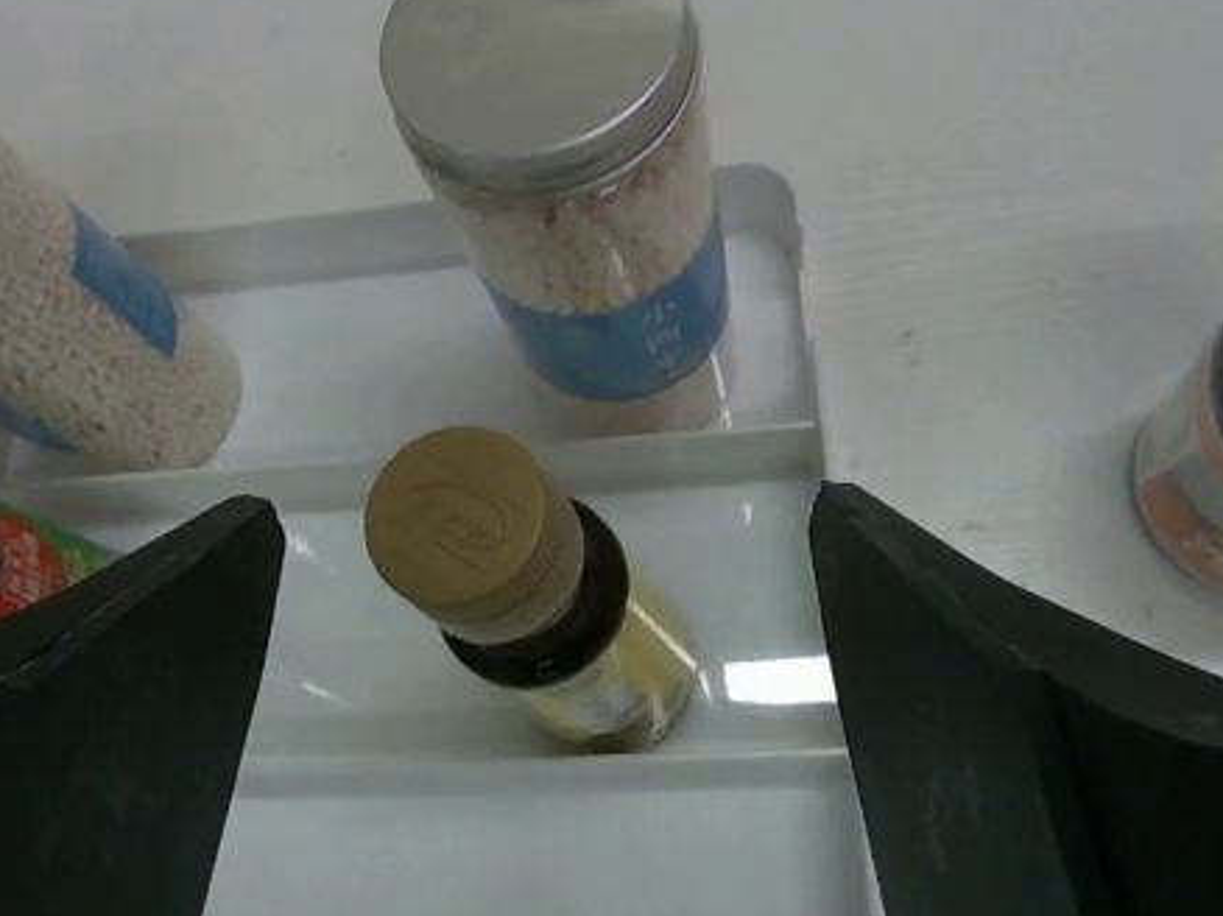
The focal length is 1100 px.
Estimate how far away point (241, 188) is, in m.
0.392
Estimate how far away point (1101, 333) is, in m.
0.310
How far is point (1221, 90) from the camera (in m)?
0.333
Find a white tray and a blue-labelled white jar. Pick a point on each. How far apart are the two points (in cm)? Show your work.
White tray: at (428, 867), depth ~ 28.4 cm
Blue-labelled white jar: at (540, 43), depth ~ 19.6 cm
Difference in the image plane ~ 19.0 cm
Depth difference = 28.4 - 19.6 = 8.8 cm
Total distance = sqrt(difference in the image plane**2 + depth difference**2) = sqrt(19.0**2 + 8.8**2) = 20.9 cm
